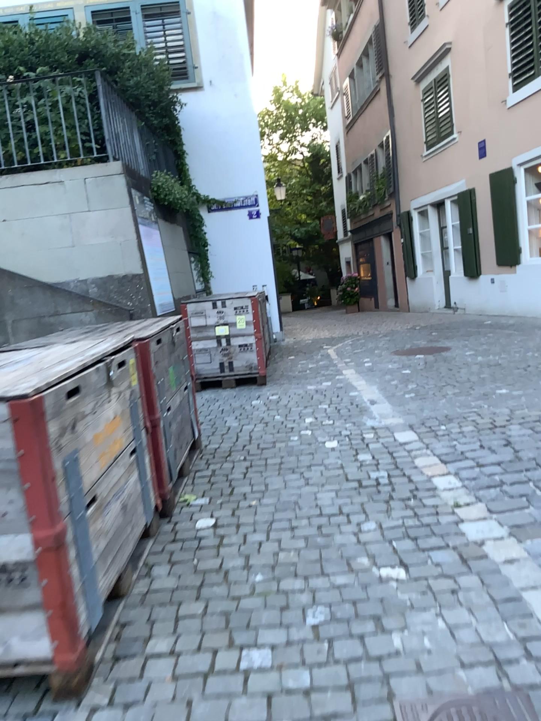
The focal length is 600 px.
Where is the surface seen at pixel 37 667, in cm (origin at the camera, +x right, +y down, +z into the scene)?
(-70, 94, 178)

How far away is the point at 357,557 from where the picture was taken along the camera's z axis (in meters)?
2.48

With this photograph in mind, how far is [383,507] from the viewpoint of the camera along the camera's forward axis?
116 inches

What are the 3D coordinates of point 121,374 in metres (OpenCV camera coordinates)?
(-0.62, 0.09, 2.49)

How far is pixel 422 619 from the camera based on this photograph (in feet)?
6.59

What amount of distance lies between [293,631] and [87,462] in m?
0.91

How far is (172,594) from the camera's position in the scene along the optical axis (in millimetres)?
2332

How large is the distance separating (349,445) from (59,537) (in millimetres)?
2517

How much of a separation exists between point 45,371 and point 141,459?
95cm

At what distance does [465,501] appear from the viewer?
114 inches

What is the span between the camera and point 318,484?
11.0 ft

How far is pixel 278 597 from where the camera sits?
2250 millimetres

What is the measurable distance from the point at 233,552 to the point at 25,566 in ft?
3.62

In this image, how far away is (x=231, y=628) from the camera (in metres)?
2.09

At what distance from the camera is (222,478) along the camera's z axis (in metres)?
3.58

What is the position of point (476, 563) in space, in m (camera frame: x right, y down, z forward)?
(0.81, 0.82, 2.33)

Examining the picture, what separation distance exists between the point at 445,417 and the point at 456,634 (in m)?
2.55

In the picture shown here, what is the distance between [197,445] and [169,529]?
1.32m
